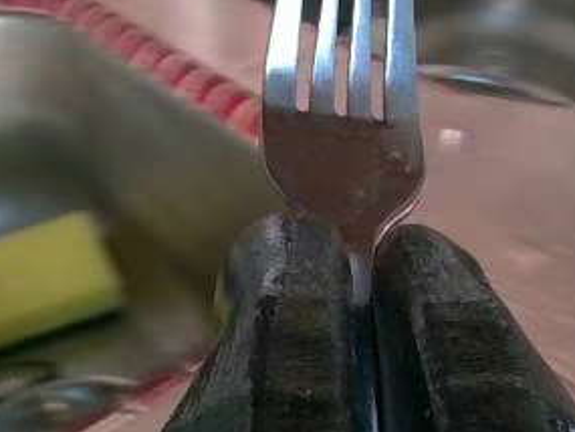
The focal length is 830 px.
Question: The fork at pixel (343, 158) and point (382, 87): distance in cm? Reply in plain English.
Answer: I get 1.6 centimetres.

Question: What's the straight distance from point (116, 287) over to point (61, 134) in cm? Reply in plain English.
Answer: Roughly 10.4 centimetres in a straight line.

Question: Estimate depth: the fork at pixel (343, 158). [cm] Reply in plain English.
Answer: I'd say 11.7 centimetres.

Question: I'm trying to tell which is farther from the camera, point (45, 297) or point (382, 87). Reply in plain English.
Answer: The farther one is point (45, 297).

Question: How far away does point (61, 134) sit from the point where this was shot in cm? Reply in plain English.
Answer: Point (61, 134) sits about 49.4 centimetres away.

